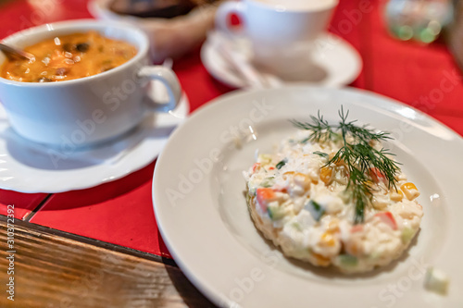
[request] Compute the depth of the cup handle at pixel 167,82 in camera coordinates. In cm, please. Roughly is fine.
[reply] 33 centimeters or so.
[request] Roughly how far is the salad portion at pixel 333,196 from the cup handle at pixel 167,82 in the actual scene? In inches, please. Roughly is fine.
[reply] The distance is about 6 inches.
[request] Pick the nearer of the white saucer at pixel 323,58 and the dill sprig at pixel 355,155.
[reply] The dill sprig is in front.
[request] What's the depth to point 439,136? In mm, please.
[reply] About 314 millimeters from the camera.
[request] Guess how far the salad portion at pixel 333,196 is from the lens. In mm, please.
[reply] Somewhere near 261 millimeters.
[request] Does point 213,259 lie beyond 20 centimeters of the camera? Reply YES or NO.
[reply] YES
